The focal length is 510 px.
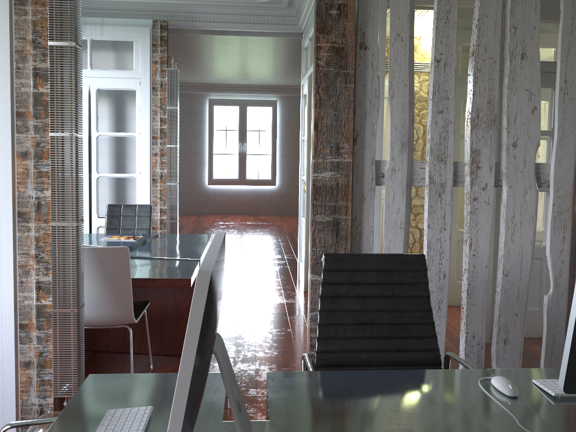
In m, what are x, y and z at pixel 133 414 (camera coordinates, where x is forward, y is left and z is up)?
(1.34, 0.39, -0.50)

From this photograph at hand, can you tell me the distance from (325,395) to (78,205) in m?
1.48

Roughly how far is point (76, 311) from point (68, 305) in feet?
0.16

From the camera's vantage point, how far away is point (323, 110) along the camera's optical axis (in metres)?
2.26

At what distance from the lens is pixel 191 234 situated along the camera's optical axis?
477cm

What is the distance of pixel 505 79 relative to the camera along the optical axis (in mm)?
2348

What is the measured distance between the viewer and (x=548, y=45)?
186 inches

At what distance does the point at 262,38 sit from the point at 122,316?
5054mm

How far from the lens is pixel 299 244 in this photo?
5822 mm

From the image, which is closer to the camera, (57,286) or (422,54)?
(57,286)

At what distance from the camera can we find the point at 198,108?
462 inches

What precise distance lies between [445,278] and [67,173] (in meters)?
1.80

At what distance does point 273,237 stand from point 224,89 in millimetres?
4464

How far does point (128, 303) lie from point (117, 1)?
3.73 m

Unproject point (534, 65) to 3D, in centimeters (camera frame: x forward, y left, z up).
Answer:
(234, -114, 70)

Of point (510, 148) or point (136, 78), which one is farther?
point (136, 78)

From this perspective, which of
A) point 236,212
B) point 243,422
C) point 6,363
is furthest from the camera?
point 236,212

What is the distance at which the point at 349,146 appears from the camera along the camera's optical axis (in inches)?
90.0

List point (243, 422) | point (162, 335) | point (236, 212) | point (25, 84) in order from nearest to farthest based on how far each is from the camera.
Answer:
1. point (243, 422)
2. point (25, 84)
3. point (162, 335)
4. point (236, 212)

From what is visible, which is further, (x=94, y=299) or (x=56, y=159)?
(x=94, y=299)

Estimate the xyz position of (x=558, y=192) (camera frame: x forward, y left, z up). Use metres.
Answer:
(2.42, -1.28, 0.11)

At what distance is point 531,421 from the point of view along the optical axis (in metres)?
1.36

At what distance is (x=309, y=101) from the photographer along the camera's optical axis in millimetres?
5140
